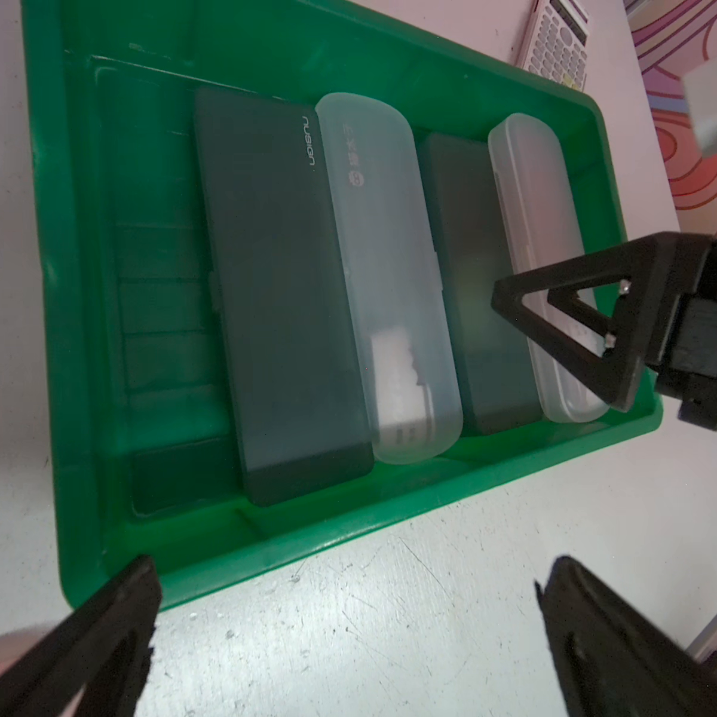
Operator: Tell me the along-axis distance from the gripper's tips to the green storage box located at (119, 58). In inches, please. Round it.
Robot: approx. 7 in
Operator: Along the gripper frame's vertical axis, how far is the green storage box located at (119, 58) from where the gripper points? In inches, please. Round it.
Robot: up by 5 in
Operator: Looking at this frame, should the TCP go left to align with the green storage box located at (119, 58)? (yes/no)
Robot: yes
